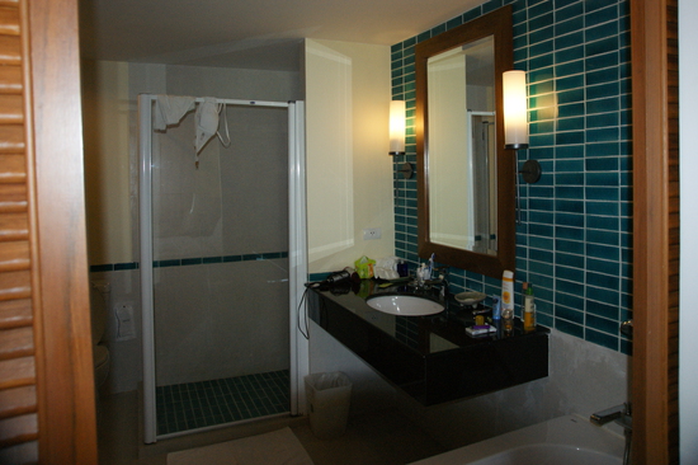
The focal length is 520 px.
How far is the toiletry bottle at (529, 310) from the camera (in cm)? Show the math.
Endpoints: (527, 282), (527, 332)
Actual size ~ 20.4 cm
Apparent size = 332 - 282 = 50 px
Depth = focal length * actual size / apparent size = 520 * 20.4 / 50 = 212.2 cm
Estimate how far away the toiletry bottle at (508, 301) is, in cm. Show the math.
Endpoints: (507, 270), (507, 332)
Actual size ~ 28.1 cm
Apparent size = 332 - 270 = 62 px
Depth = focal length * actual size / apparent size = 520 * 28.1 / 62 = 235.7 cm
